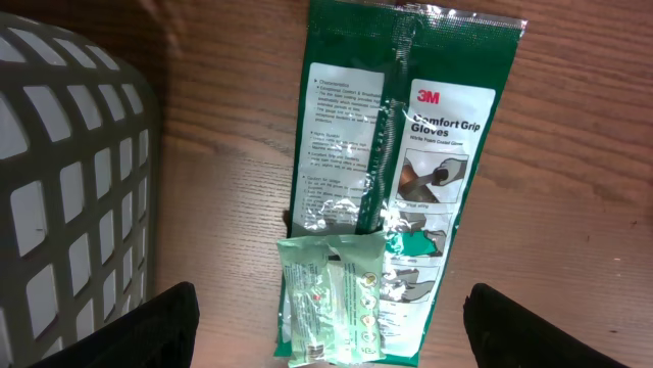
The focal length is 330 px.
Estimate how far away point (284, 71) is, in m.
0.231
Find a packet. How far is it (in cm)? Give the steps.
Location: (332, 264)
Edge pixels: (290, 302), (379, 297)
Size in the image = √((379 − 290)² + (302 − 297)²) = 89 px
Actual size ≈ 6.9 cm
Depth = focal length × actual size / size in the image = 330 × 6.9 / 89 = 25.6 cm
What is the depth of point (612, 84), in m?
0.236
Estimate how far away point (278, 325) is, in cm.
31.1
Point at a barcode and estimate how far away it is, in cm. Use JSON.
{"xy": [313, 351], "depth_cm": 27.6}
